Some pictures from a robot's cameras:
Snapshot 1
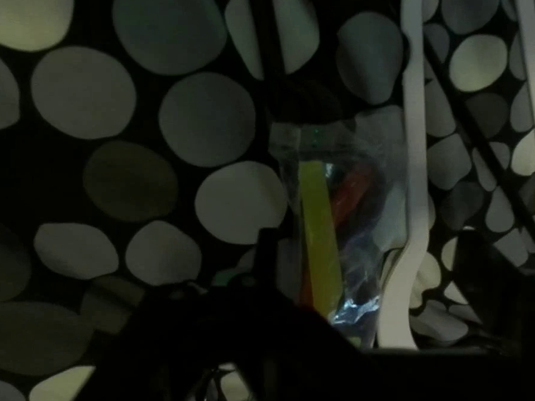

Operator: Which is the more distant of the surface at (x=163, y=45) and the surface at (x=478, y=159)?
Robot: surface at (x=478, y=159)
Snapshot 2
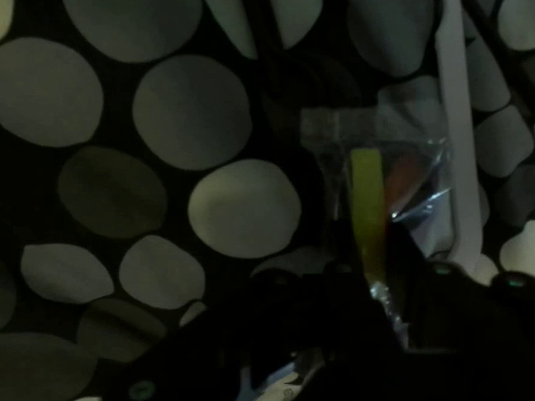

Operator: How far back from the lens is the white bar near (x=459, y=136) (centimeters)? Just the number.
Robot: 17.6
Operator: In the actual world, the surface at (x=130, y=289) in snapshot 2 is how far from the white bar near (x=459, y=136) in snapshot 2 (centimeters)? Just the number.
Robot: 15.7
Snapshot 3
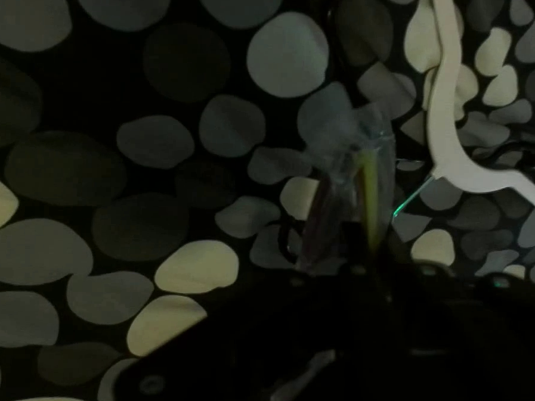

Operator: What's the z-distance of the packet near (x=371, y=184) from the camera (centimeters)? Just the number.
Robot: 16.2
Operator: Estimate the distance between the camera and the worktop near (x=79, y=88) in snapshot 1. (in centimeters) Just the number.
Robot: 19.0
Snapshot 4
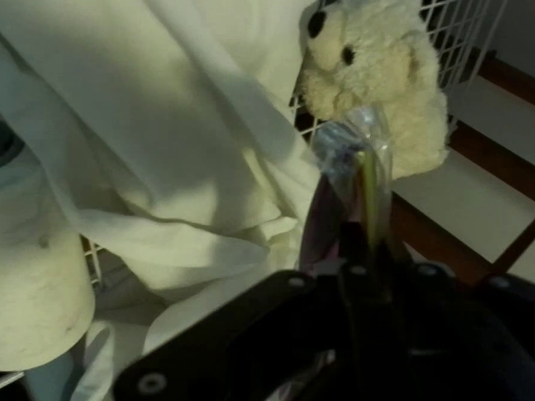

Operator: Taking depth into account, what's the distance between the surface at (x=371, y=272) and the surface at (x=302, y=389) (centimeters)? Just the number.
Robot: 4.8
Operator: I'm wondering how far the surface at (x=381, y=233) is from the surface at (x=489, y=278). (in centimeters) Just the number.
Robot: 3.9
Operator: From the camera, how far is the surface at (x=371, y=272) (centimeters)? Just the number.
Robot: 12.5
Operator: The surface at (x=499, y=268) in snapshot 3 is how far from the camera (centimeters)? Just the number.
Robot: 37.1
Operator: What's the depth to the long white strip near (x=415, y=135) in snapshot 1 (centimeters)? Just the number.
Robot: 22.0
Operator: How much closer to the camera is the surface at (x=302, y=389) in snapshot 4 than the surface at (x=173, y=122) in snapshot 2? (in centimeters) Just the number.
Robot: 7.9
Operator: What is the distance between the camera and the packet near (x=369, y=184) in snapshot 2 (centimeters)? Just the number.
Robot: 16.0
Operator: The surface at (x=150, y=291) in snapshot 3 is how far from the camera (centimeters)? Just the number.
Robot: 29.6
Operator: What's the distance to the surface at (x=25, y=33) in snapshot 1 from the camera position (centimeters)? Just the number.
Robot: 18.1
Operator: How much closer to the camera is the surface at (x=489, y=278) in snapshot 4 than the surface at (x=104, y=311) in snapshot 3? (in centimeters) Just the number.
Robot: 17.3
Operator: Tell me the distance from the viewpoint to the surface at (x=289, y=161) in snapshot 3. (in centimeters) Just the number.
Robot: 27.3
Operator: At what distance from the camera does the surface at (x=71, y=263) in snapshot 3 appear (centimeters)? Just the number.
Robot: 26.6
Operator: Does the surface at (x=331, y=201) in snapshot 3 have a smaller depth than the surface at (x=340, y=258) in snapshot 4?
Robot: No.
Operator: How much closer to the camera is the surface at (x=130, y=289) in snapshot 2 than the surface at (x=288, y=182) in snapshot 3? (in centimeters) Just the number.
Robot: 8.3
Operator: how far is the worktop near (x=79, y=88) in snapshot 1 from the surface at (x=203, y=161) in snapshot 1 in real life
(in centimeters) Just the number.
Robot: 6.0
